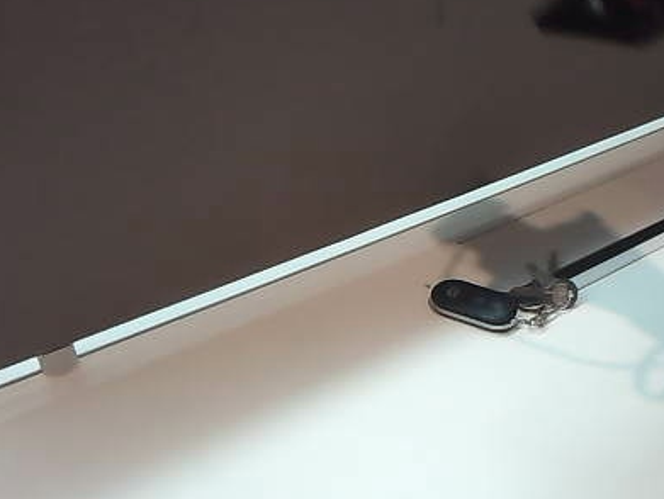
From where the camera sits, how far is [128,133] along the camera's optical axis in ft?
1.592

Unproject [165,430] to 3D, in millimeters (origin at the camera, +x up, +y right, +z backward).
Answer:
(-114, -104, -494)

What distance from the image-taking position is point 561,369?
0.518 m

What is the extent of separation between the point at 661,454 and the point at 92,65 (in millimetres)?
403

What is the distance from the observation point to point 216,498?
17.59 inches

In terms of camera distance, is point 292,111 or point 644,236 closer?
point 292,111

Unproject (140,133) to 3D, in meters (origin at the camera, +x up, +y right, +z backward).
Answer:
(0.070, -0.115, -0.489)

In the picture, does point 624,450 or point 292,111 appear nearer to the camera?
point 624,450

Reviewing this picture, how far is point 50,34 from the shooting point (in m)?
0.436

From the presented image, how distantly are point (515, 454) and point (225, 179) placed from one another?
0.871ft

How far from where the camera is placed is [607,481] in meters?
0.436

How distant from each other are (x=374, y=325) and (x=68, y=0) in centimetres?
28.7

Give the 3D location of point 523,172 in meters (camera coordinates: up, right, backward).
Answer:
(0.074, 0.183, -0.725)

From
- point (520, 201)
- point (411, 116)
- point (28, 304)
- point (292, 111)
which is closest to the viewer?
point (28, 304)

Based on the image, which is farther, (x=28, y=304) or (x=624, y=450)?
(x=28, y=304)

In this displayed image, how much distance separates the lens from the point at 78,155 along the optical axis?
1.560 feet

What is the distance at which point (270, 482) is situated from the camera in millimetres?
454

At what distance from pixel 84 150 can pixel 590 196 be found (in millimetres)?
454

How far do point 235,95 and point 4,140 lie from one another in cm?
13.9

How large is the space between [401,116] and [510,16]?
0.396 feet

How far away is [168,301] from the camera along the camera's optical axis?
1.854 ft

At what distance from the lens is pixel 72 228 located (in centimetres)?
49.6

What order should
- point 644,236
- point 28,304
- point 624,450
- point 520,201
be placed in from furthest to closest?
point 520,201 > point 644,236 > point 28,304 > point 624,450
